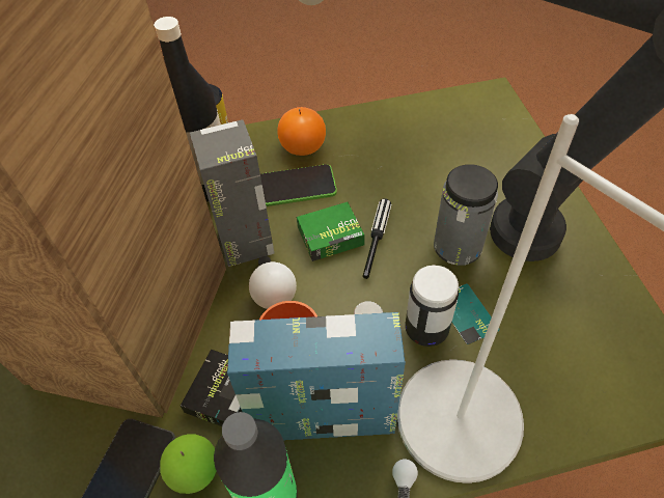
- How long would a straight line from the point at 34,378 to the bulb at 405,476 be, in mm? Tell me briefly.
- Somewhere around 474 mm.
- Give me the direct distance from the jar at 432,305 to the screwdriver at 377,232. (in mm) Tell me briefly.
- About 212 mm apart.
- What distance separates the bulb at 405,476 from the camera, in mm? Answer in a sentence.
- The depth is 691 mm.
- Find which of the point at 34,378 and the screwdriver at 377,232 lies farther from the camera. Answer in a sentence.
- The screwdriver at 377,232 lies farther out.
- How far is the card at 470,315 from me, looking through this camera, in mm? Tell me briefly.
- About 845 mm.
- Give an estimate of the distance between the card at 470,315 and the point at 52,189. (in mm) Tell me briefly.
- Around 575 mm.
